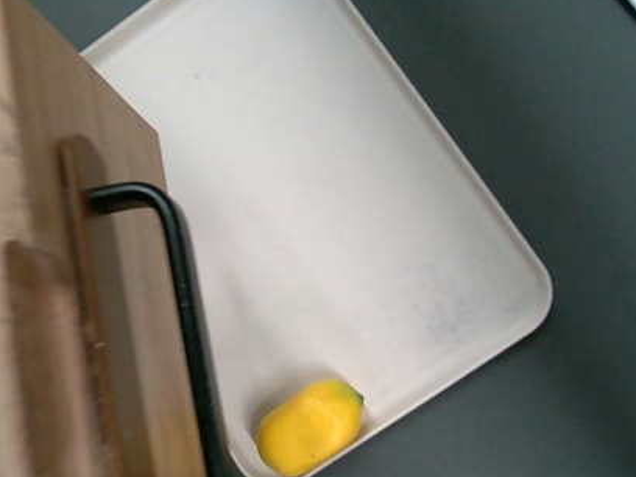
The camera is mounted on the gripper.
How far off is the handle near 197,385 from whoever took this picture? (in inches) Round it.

Roughly 7 in from the viewpoint.

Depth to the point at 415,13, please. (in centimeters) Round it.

The depth is 48 cm.

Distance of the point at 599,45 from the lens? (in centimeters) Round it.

It's 46 cm away.

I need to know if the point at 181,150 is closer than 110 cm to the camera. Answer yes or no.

yes

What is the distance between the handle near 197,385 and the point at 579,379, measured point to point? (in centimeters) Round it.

That's roughly 34 cm.

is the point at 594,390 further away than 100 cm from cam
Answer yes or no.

no

